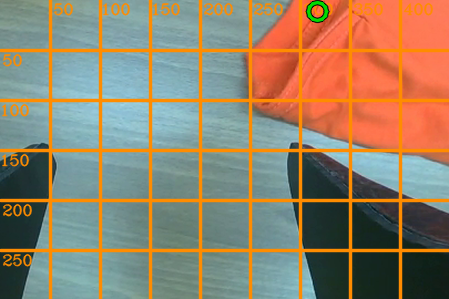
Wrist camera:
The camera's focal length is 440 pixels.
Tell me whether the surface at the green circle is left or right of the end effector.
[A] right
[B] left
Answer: A
